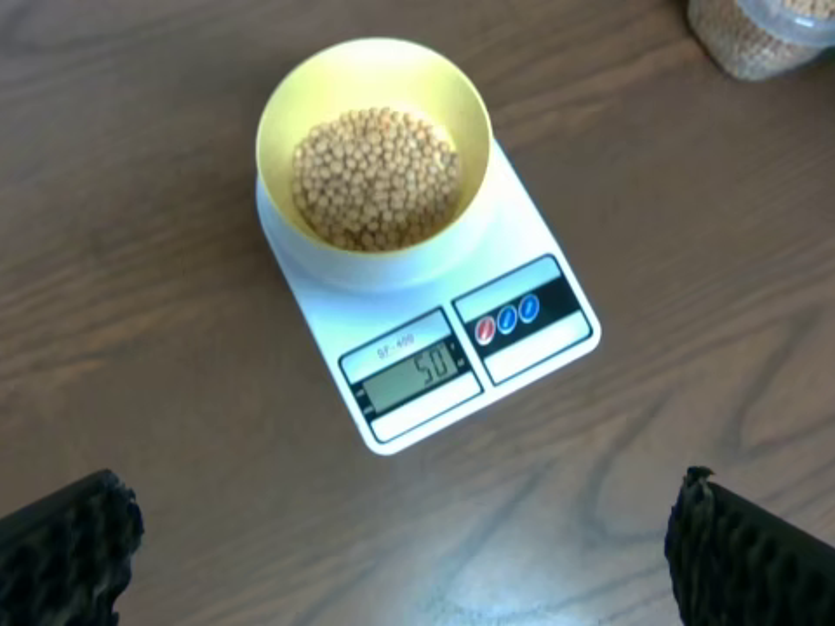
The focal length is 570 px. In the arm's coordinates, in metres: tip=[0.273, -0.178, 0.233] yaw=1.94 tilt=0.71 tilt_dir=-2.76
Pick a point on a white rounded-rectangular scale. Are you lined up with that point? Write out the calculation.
White rounded-rectangular scale: at (540, 240)
Going straight down, the gripper lands at: (408, 477)
Gap right in the image ~ 0.076 m
Gap up in the image ~ 0.136 m
Image right, in the arm's axes = (cos(yaw), sin(yaw)) = (cos(1.94), sin(1.94)) = (-0.361, 0.933)
Image up, in the arm's axes = (-sin(yaw), cos(yaw)) = (-0.933, -0.361)
Move = gap right * image right + gap up * image up = 0.076 * (-0.361, 0.933) + 0.136 * (-0.933, -0.361) = (-0.154, 0.022) m
Target = tip + move = (0.273, -0.178) + (-0.154, 0.022) = (0.119, -0.156) m
Distance to move = sqrt((-0.154)**2 + 0.022**2) = 0.156 m
Lined up (within 0.02 m)? 0.156 >= 0.02, so no
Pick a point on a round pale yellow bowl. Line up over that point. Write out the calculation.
Round pale yellow bowl: at (279, 136)
Going straight down, the gripper lands at: (408, 477)
Gap right in the image ~ -0.071 m
Gap up in the image ~ 0.176 m
Image right, in the arm's axes = (cos(yaw), sin(yaw)) = (cos(1.94), sin(1.94)) = (-0.361, 0.933)
Image up, in the arm's axes = (-sin(yaw), cos(yaw)) = (-0.933, -0.361)
Move = gap right * image right + gap up * image up = -0.071 * (-0.361, 0.933) + 0.176 * (-0.933, -0.361) = (-0.139, -0.130) m
Target = tip + move = (0.273, -0.178) + (-0.139, -0.130) = (0.134, -0.308) m
Distance to move = sqrt((-0.139)**2 + (-0.130)**2) = 0.190 m
Already lined up (within 0.02 m)? 0.190 >= 0.02, so no
